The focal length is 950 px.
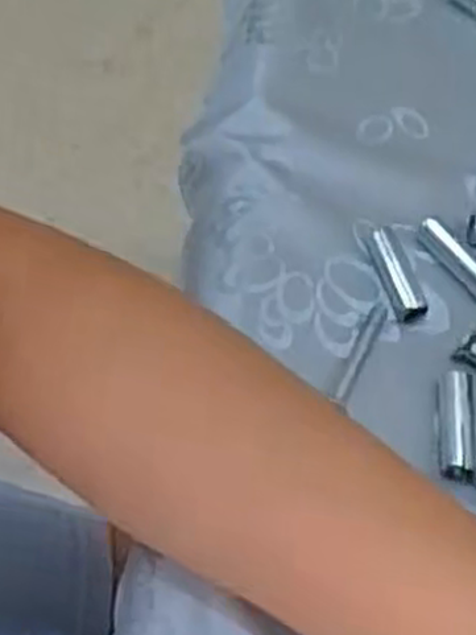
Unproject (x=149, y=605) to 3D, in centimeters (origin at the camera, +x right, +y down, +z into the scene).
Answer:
(-2.9, 9.3, 31.3)

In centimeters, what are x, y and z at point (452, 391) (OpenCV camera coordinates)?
(8.1, 2.7, 36.9)

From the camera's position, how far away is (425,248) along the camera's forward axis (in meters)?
0.401

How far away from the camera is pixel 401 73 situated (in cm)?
44.9

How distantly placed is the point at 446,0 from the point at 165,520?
31.7 centimetres

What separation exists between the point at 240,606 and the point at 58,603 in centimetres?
21.5

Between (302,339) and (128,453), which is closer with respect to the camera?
(128,453)

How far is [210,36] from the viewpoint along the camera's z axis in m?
1.586

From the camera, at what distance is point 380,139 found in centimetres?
42.9

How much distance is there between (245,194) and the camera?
40.1cm

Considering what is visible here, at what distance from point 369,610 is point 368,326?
0.135 meters

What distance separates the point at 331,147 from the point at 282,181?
0.032 metres

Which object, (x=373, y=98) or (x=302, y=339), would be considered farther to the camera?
(x=373, y=98)

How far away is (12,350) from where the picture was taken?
31.0 cm

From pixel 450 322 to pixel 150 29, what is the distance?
1.320 m

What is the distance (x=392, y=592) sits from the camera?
10.08 inches

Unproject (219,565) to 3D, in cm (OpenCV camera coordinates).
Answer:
(-0.6, 7.4, 29.0)

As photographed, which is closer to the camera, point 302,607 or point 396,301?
point 302,607

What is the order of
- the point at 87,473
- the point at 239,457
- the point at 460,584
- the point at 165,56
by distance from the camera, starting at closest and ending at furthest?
the point at 460,584 < the point at 239,457 < the point at 87,473 < the point at 165,56

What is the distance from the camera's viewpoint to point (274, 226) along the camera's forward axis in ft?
1.292

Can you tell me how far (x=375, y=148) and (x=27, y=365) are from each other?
0.644ft

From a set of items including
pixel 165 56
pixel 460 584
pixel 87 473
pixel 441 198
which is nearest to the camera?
pixel 460 584

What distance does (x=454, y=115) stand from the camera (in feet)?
1.447
